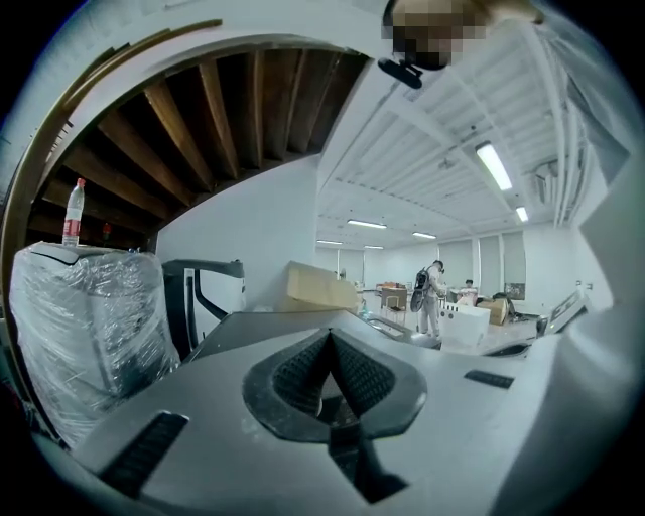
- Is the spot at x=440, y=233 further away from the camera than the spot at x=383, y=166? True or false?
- True.
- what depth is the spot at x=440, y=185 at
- 2.21 m.
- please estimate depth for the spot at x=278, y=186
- 1.53 m.
